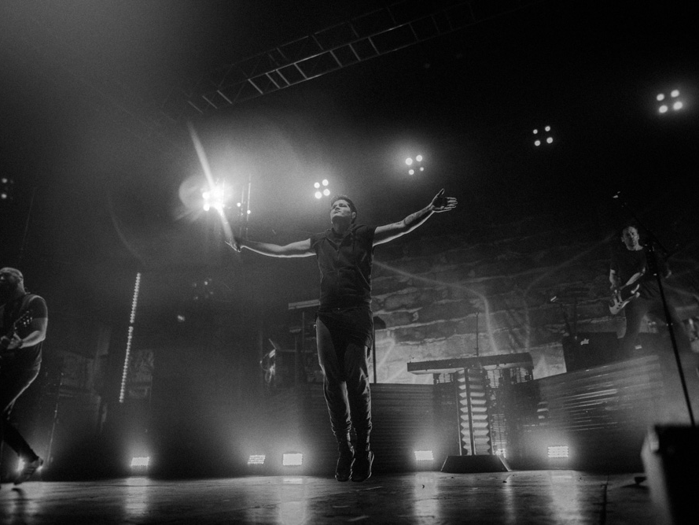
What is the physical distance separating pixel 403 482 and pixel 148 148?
8.10 meters

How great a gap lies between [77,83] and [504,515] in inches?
318

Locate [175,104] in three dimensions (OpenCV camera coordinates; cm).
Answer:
(-312, -284, 750)

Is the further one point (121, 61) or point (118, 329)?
point (118, 329)

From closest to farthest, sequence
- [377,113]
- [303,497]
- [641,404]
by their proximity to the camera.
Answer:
1. [303,497]
2. [641,404]
3. [377,113]

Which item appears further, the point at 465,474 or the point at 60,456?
the point at 60,456

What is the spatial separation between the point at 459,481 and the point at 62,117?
8.46m

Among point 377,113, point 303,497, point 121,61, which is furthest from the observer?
point 377,113

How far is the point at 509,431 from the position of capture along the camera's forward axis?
17.6 ft

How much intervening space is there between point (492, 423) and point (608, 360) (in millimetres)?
1712

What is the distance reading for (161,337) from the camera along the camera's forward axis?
9386mm

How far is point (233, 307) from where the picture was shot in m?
9.31

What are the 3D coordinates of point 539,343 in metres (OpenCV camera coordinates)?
(3.13, 1.33, 6.94)

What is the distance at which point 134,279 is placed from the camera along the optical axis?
10.3 m

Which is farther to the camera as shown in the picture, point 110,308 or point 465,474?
point 110,308

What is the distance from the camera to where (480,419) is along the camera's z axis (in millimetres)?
4885

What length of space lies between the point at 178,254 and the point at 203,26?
569 centimetres

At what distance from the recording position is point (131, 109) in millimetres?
7388

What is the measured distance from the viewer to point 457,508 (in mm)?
1661

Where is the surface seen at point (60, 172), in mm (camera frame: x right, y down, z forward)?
(-5738, -1779, 8270)

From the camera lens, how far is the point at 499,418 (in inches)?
213

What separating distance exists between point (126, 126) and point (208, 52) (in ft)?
7.65

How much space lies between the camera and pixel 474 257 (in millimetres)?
7821
